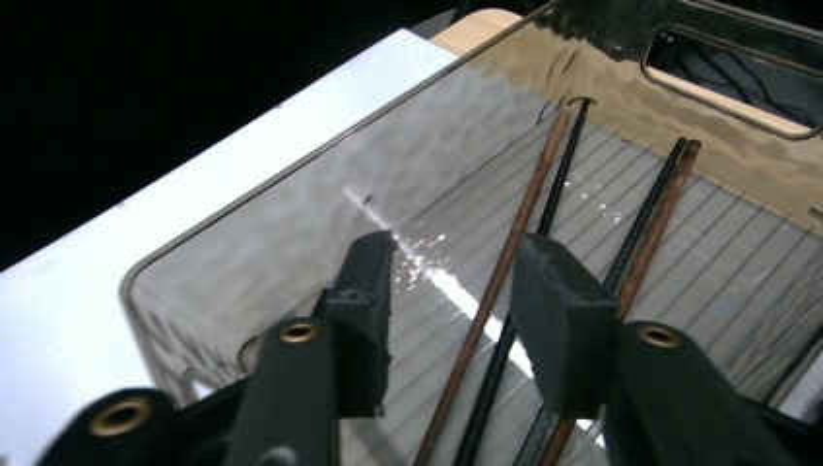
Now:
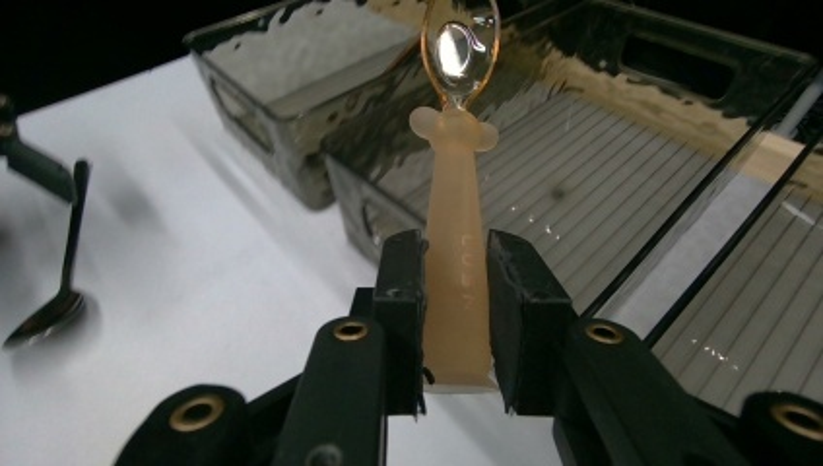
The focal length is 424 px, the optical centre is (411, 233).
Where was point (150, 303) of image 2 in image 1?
out of view
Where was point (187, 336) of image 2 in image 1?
out of view
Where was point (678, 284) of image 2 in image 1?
out of view
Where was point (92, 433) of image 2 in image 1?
out of view
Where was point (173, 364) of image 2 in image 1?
out of view
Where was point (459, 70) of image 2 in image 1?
out of view
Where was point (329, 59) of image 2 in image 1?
[409, 197]
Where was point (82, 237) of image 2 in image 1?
out of view
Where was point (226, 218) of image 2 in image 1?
out of view
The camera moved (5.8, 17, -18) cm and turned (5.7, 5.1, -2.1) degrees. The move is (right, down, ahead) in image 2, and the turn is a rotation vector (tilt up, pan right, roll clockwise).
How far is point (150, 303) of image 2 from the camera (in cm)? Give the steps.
Match in image 1: out of view, so can't triangulate
Depth ≈ 25.2 cm
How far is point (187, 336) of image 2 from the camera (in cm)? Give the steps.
Match in image 1: out of view, so can't triangulate
Depth ≈ 23.6 cm
